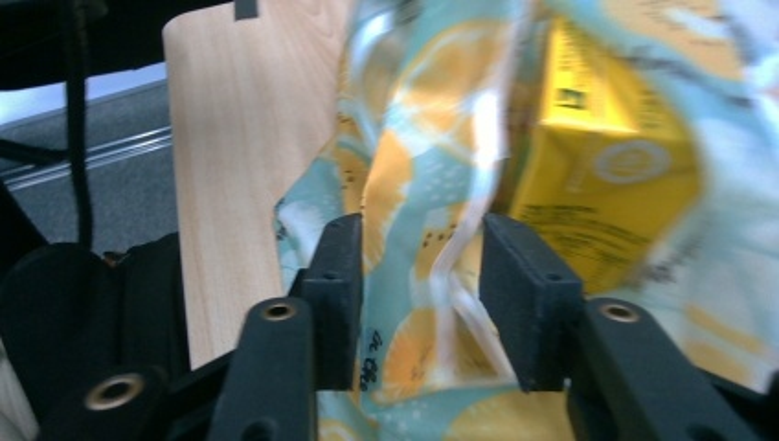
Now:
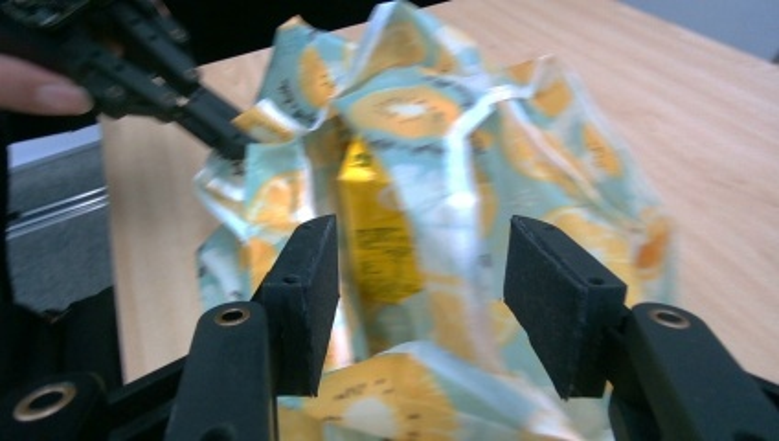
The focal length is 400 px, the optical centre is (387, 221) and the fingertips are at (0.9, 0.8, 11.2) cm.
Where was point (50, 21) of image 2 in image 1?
out of view
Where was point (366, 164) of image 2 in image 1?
[580, 106]
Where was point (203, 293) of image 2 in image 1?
[281, 259]
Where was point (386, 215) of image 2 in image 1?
[591, 189]
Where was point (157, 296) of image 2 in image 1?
[226, 258]
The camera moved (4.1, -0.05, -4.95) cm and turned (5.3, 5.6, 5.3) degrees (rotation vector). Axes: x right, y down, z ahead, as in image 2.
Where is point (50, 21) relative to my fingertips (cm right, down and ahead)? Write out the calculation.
Match in image 1: out of view, so can't triangulate
Depth ≈ 16.5 cm
Right of the camera = (x - centre x) × depth / focal length = (50 - 387) × 16.5 / 400 = -13.9 cm
Down from the camera = (y - centre y) × depth / focal length = (21 - 221) × 16.5 / 400 = -8.2 cm
Offset = (right, down, depth) - fingertips = (-13.9, -8.2, 16.5) - (0.9, 0.8, 11.2) = (-14.8, -9.0, 5.3) cm
Between the fingers? no
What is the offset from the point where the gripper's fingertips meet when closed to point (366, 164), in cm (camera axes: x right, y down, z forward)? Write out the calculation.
Match in image 1: (580, 106)
Lens distortion: small
Corrected for the turn = (580, 106) rotated by (-5.3, -5.6, -5.3) degrees = (521, 134)
Shift in x = 521 - 366 = 155 px
Pixels from centre = 521 - 387 = 134 px
Depth = (focal length × move right - pixels from centre × move ahead) / shift = (400 × 4.1 - 134 × (-4.95)) / 155 = (1640 - (-663.3)) / 155 = 2303.3 / 155 = 14.9 cm
Right of the camera = (x - centre x) × depth / focal length = (366 - 387) × 14.9 / 400 = -0.8 cm
Down from the camera = (y - centre y) × depth / focal length = (164 - 221) × 14.9 / 400 = -2.1 cm
Offset = (right, down, depth) - fingertips = (-0.8, -2.1, 14.9) - (0.9, 0.8, 11.2) = (-1.7, -2.9, 3.7) cm
Between the fingers? no
